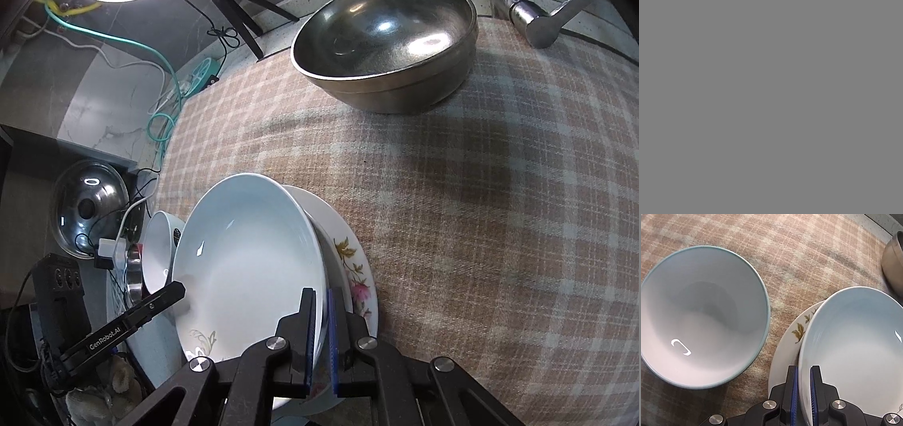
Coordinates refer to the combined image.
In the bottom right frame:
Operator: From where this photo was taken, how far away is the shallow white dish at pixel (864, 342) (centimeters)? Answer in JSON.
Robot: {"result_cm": 16.6}
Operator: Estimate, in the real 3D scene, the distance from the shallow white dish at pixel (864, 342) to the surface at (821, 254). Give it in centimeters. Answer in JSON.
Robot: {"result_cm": 14.0}
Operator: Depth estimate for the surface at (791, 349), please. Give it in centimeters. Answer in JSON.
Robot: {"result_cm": 15.4}
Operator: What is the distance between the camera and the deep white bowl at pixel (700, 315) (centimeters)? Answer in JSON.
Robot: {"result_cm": 16.2}
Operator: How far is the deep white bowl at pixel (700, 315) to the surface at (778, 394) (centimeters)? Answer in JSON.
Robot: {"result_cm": 11.3}
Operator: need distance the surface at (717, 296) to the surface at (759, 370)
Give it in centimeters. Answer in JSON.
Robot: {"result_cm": 8.3}
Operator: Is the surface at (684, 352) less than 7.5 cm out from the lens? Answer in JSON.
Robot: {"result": false}
